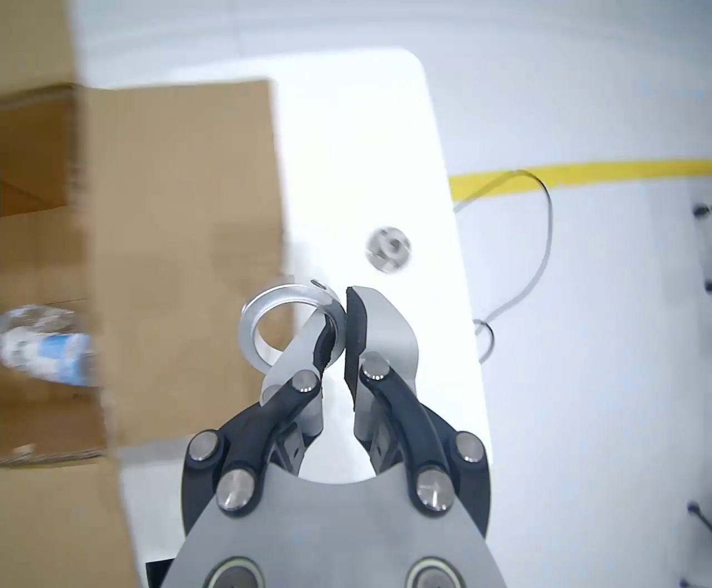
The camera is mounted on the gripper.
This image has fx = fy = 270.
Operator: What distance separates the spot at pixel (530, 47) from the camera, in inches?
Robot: 43.3 in
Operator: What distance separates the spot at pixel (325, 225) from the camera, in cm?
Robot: 33.7 cm
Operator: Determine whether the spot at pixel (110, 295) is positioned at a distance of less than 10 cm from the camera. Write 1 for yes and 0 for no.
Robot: 0
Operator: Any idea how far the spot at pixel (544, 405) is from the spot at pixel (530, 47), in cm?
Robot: 154.8 cm
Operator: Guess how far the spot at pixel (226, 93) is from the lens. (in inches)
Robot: 6.9 in
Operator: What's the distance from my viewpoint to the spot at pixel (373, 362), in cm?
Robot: 8.2 cm
